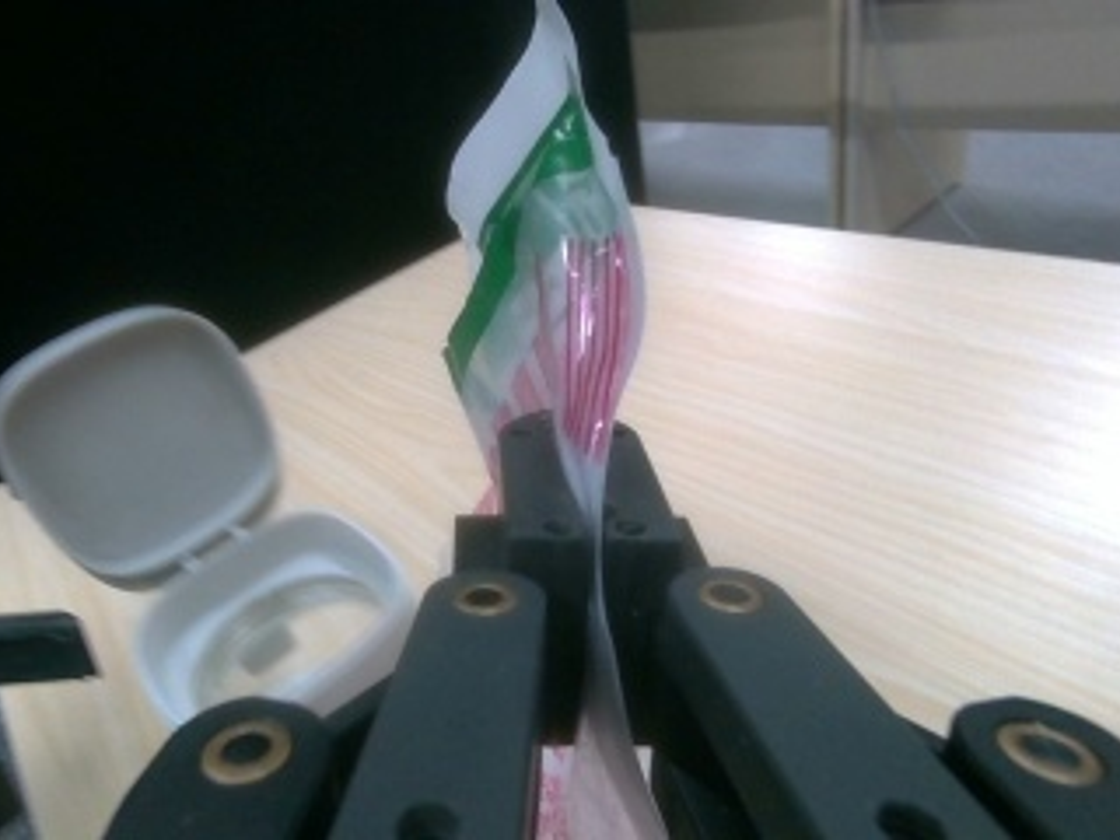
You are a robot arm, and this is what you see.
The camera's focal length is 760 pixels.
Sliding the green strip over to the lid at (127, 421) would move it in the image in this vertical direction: down.
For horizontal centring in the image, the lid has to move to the right.
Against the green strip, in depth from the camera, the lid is farther.
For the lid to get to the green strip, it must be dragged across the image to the right.
